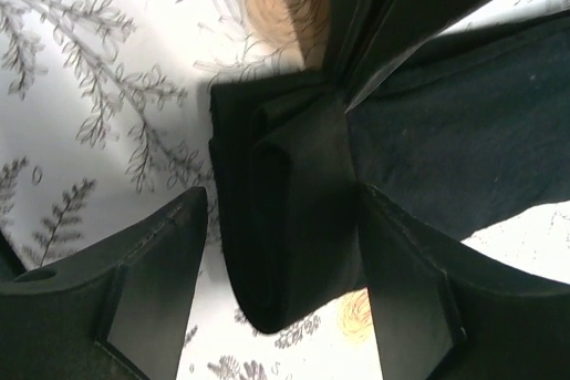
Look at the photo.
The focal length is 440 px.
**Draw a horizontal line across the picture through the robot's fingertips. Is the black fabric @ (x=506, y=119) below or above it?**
The black fabric @ (x=506, y=119) appears above the robot's fingertips in the picture.

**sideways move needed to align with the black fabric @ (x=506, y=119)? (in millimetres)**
From here, 97 mm right.

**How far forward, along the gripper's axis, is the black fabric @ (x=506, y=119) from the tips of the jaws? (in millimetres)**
Approx. 46 mm.

